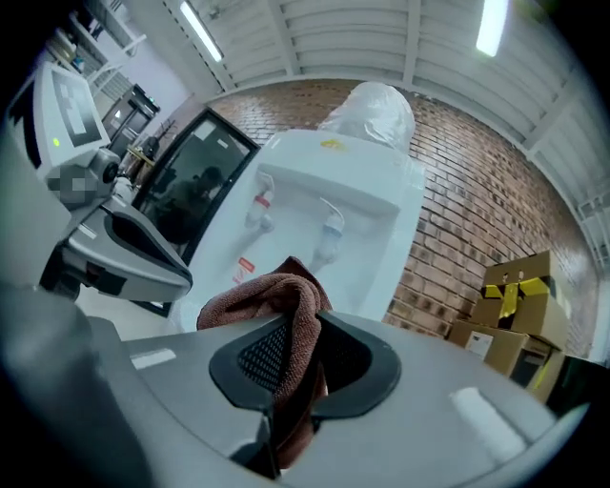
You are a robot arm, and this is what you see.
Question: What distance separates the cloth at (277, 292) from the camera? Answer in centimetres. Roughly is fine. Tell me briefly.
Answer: Roughly 10 centimeters.

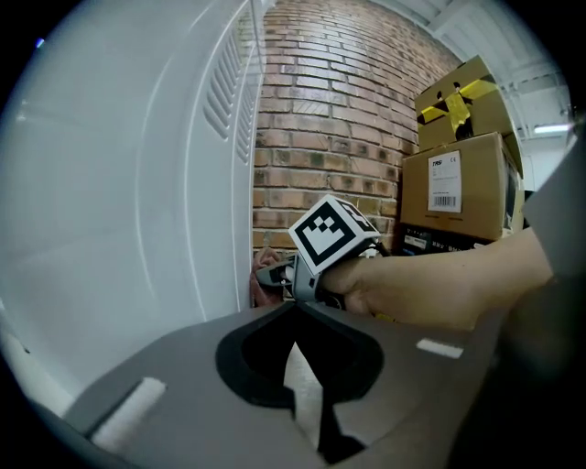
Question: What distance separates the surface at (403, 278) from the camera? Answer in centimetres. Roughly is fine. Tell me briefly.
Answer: Roughly 11 centimeters.

